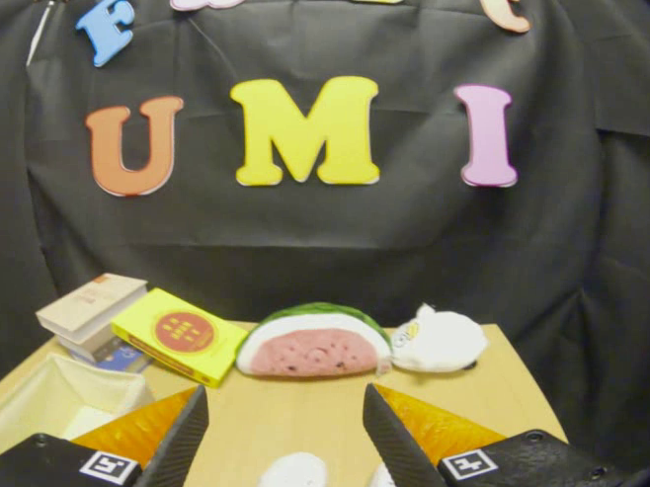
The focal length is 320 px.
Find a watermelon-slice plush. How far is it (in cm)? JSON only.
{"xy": [316, 340], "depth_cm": 53.8}
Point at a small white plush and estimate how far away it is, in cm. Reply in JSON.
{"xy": [439, 340], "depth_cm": 50.9}
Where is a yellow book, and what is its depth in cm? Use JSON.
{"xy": [180, 335], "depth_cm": 58.5}
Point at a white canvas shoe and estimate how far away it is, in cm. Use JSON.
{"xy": [289, 486], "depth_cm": 28.8}
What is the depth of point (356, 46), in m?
0.636
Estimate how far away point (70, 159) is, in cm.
81.4
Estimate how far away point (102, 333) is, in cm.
56.5
